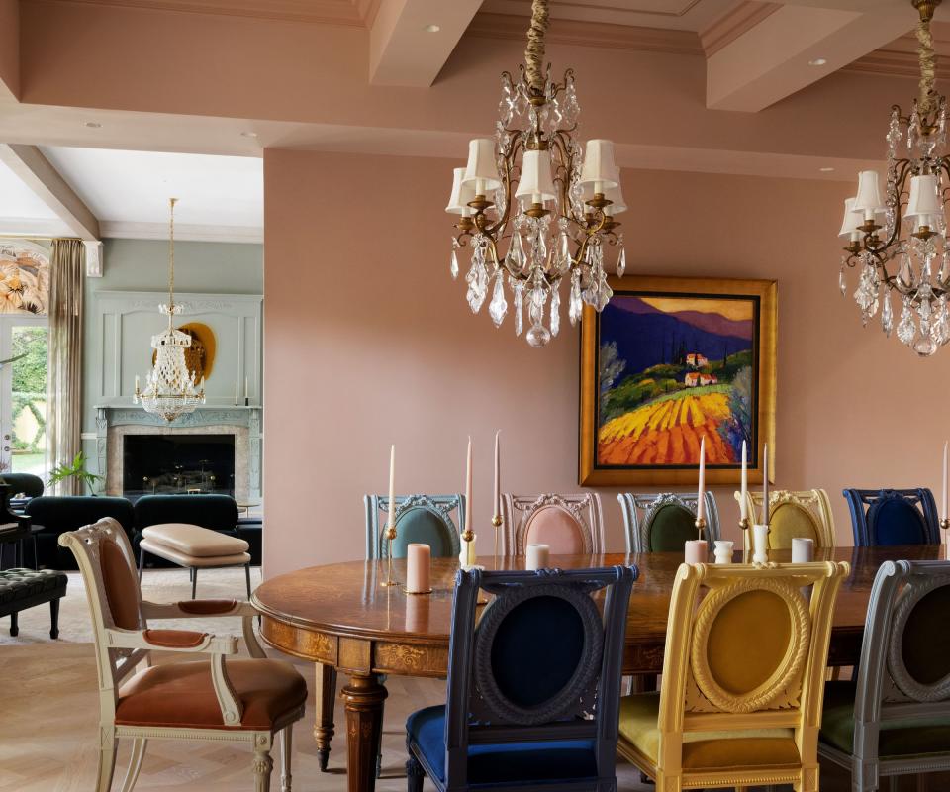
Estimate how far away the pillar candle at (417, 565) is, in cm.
312.1
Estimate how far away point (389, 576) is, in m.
3.316
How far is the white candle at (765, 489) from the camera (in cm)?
300.3
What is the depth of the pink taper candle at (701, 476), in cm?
334.8
